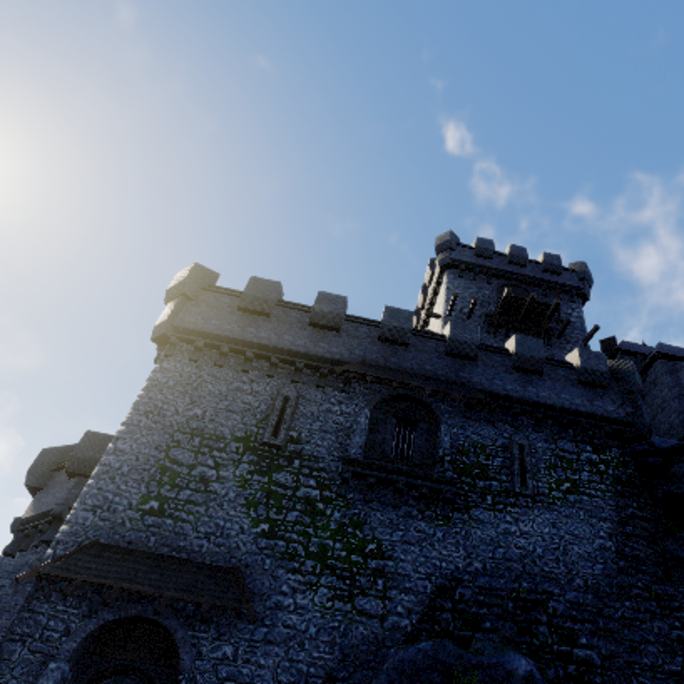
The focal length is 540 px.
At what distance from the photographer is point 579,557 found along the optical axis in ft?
57.8

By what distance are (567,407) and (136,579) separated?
54.5 feet

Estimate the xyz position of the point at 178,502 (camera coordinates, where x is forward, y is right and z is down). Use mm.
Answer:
(17841, -5114, 5166)

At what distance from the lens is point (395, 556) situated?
56.3 feet

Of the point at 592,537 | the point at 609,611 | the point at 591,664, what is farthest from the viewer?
the point at 592,537

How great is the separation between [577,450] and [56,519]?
66.8 feet

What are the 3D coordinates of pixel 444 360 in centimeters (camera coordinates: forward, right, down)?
(2259, 444, 86)

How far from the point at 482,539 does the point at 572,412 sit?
7150 millimetres

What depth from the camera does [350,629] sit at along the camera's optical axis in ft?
51.3

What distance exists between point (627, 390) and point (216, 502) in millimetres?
17416

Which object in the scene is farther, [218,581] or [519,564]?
[519,564]

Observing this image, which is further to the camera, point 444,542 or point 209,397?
point 209,397

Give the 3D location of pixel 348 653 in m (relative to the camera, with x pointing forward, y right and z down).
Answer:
(15.23, 0.25, 8.84)

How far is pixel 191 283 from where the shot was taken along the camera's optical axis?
2354cm

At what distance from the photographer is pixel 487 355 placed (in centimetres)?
2308

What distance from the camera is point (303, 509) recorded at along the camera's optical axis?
59.1 ft

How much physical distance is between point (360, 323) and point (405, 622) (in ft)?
39.4

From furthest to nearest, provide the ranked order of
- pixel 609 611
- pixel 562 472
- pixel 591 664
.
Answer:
pixel 562 472 > pixel 609 611 > pixel 591 664

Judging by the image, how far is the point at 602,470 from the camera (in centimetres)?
2004

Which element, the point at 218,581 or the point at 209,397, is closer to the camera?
the point at 218,581

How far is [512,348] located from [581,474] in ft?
20.0

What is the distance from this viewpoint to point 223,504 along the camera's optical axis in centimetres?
1791

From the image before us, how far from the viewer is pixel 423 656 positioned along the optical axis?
1316 cm
